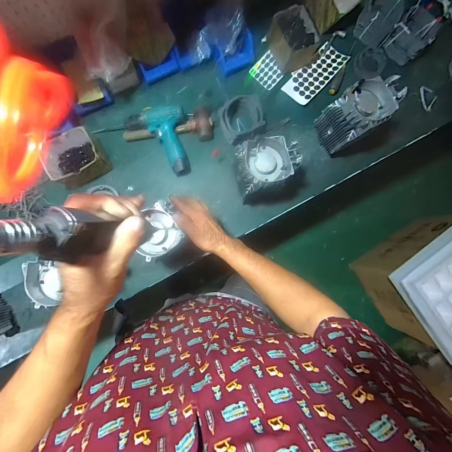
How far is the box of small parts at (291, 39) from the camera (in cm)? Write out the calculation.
Opposite edges: (279, 11), (306, 65)
Actual span: about 19.5 cm
Span in the image = sqrt((306 - 279)^2 + (65 - 11)^2) = 60 px
Focal length: about 220 px
Depth = focal length * actual span / span in the image = 220 * 19.5 / 60 = 71.5 cm
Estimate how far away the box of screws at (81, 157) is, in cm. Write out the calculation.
Opposite edges: (45, 173), (101, 144)
Actual span: about 18.6 cm
Span in the image = sqrt((101 - 45)^2 + (173 - 144)^2) = 63 px
Depth = focal length * actual span / span in the image = 220 * 18.6 / 63 = 65.0 cm
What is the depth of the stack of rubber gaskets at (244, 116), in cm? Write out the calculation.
Opposite edges: (220, 127), (262, 106)
Actual span: about 14.9 cm
Span in the image = sqrt((262 - 220)^2 + (127 - 106)^2) = 47 px
Depth = focal length * actual span / span in the image = 220 * 14.9 / 47 = 69.7 cm
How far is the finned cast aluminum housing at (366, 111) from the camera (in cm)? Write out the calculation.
Opposite edges: (320, 144), (407, 86)
Actual span: about 30.9 cm
Span in the image = sqrt((407 - 320)^2 + (144 - 86)^2) = 105 px
Depth = focal length * actual span / span in the image = 220 * 30.9 / 105 = 64.7 cm
